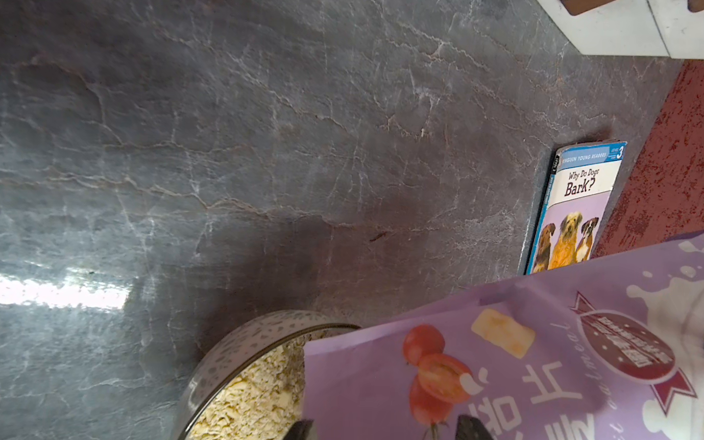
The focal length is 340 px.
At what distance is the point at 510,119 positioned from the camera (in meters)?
0.30

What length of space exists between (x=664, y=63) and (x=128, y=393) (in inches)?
28.42

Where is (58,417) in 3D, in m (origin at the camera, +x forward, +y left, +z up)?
(0.165, 0.131, -0.084)

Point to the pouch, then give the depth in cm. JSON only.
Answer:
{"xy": [590, 388], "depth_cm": 11.7}

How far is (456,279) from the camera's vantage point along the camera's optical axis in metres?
0.33

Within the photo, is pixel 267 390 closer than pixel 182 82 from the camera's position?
No

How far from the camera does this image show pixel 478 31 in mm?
245

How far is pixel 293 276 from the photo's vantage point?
8.49 inches

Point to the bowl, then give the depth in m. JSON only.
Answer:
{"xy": [218, 361], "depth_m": 0.154}

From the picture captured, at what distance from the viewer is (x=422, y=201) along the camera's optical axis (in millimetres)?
264

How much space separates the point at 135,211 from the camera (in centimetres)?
15.9

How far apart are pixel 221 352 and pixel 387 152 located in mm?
146

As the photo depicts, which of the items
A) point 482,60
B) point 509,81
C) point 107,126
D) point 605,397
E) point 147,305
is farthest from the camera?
point 509,81

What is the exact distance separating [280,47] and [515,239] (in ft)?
1.03

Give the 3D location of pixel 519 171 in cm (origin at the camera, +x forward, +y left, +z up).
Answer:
(33.7, -17.1, 4.6)

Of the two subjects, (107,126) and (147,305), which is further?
(147,305)

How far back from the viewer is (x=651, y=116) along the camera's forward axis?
1.707ft

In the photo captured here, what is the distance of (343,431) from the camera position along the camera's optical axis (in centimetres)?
12.4

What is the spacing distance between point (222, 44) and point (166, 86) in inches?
1.14
